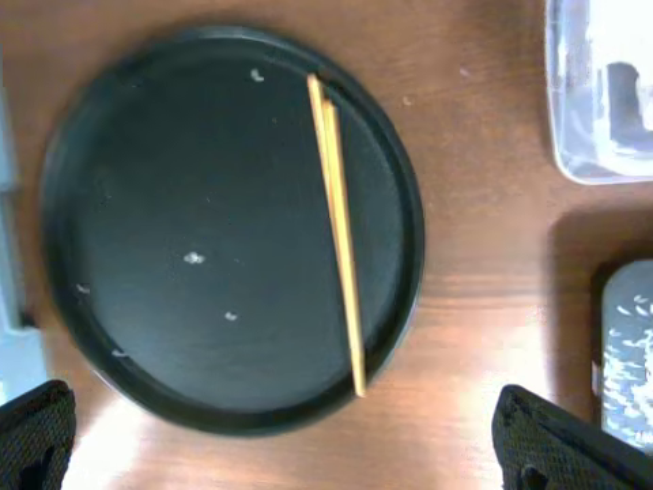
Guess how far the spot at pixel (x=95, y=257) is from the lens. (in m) 0.424 meters.
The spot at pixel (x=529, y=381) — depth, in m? 0.376 meters.
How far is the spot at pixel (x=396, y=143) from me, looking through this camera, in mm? 346 millimeters.
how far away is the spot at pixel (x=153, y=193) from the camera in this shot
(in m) 0.403 meters.
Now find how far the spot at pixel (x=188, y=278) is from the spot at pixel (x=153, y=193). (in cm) 8.7 centimeters.
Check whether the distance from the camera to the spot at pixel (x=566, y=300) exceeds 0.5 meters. No.
